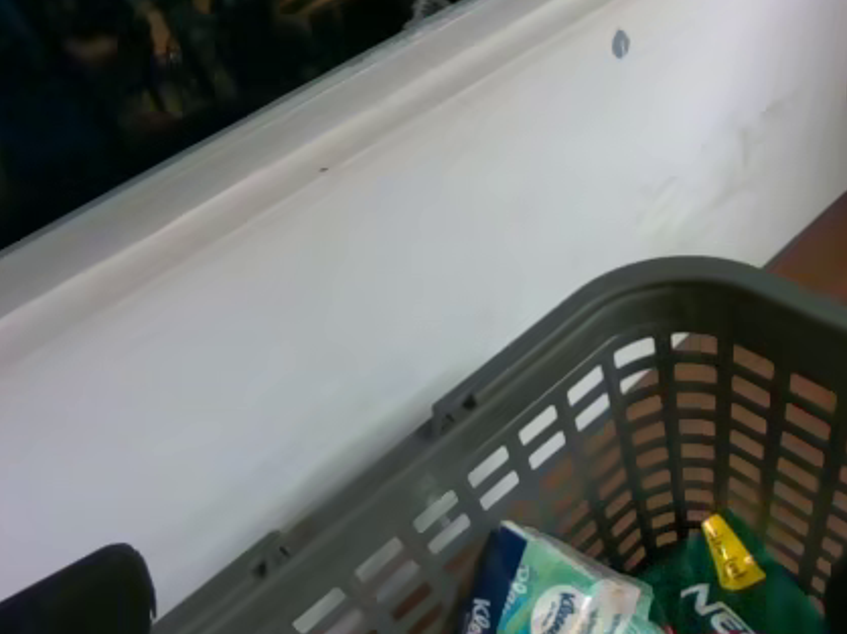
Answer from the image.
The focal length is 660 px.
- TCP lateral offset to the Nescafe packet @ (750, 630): right: 0.15 metres
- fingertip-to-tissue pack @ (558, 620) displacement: right: 0.03 metres, then down: 0.20 metres, then forward: 0.17 metres
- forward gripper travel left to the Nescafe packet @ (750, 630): 0.22 metres
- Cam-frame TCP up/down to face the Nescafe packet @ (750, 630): down
